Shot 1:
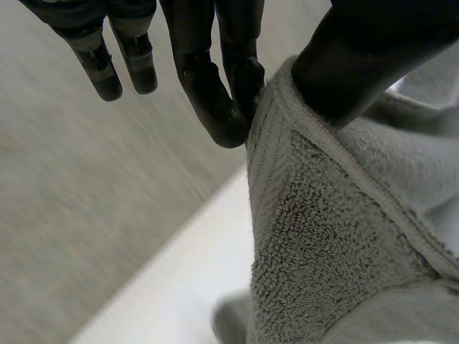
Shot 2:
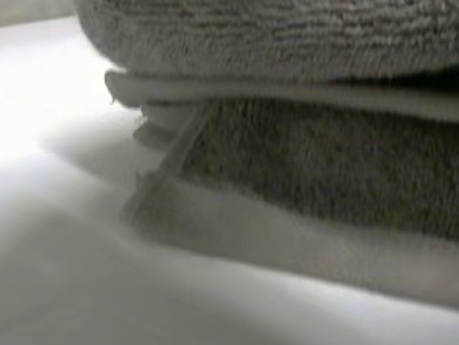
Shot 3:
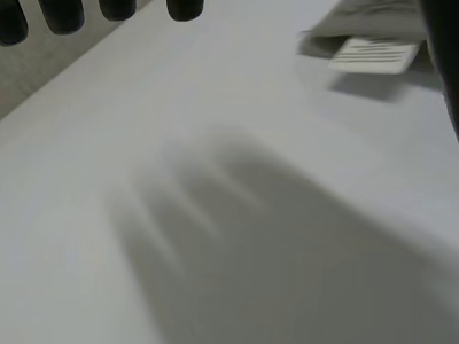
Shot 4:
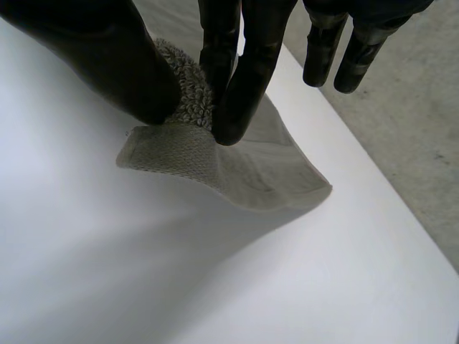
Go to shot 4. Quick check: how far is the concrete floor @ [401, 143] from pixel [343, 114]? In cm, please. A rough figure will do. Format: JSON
{"estimate_cm": 15}
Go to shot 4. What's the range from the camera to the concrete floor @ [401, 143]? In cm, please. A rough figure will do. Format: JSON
{"estimate_cm": 60}
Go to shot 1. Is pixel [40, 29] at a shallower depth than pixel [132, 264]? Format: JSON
{"estimate": true}
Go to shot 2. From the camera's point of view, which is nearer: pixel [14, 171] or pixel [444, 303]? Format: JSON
{"estimate": "pixel [444, 303]"}
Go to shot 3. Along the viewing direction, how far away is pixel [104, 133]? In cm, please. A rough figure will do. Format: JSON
{"estimate_cm": 37}
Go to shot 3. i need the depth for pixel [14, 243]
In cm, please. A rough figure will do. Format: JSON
{"estimate_cm": 32}
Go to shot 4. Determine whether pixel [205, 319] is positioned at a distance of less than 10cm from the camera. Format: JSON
{"estimate": false}
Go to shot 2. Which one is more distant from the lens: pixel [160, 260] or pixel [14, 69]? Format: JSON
{"estimate": "pixel [14, 69]"}
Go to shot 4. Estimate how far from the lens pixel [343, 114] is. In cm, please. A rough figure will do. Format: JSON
{"estimate_cm": 68}
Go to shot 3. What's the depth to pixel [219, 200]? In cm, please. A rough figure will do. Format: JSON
{"estimate_cm": 23}
